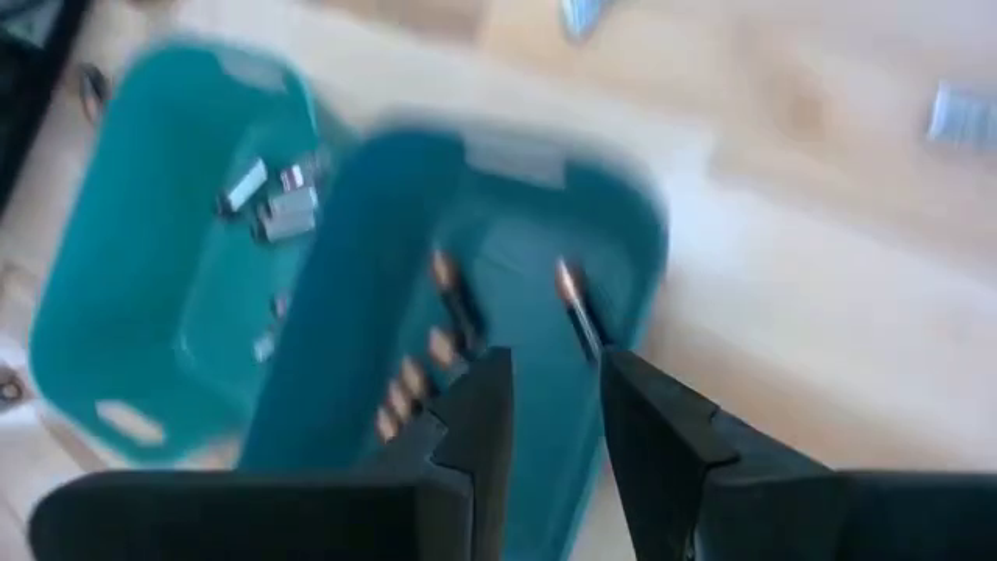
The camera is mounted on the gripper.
Input: Which of the silver battery at <234, 200> or the silvery battery at <963, 114> survives longer if the picture is cropped downward from its top?
Output: the silver battery
Input: Listing the silver battery at <234, 200> and the silvery battery at <963, 114> by position from left to right, someone accidentally reversed the order. Which ended up last, the silver battery at <234, 200> or the silvery battery at <963, 114>?
Output: the silver battery
Input: After a vertical flip (top swapped with bottom), which half of the image would the silvery battery at <963, 114> be in, left or right?
Output: right
Input: From the camera's view, would pushing the silver battery at <234, 200> on its right side make it slide toward the copper-topped battery at <458, 301>?
Output: no
